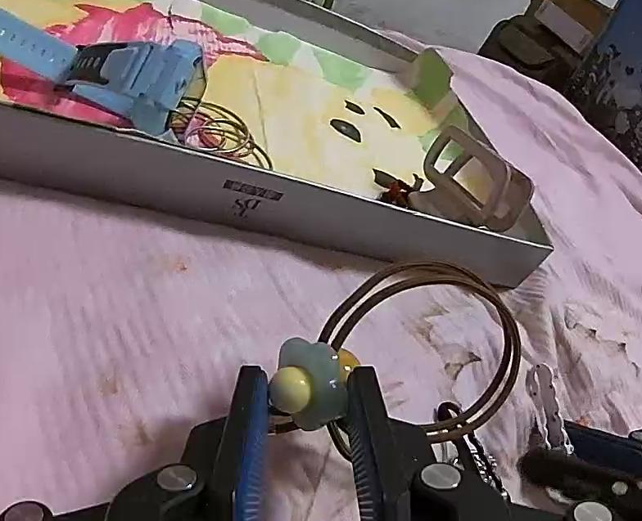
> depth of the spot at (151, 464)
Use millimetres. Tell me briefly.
Looking through the camera, the spot at (151, 464) is about 115 millimetres away.
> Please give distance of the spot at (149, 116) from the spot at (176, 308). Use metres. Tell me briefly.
The estimated distance from the spot at (176, 308) to the spot at (149, 116) is 0.074 metres.
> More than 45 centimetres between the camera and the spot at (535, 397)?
no
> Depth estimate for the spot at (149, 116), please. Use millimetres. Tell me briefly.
From the lens, the spot at (149, 116) is about 176 millimetres away.
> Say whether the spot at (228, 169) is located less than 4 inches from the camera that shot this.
no
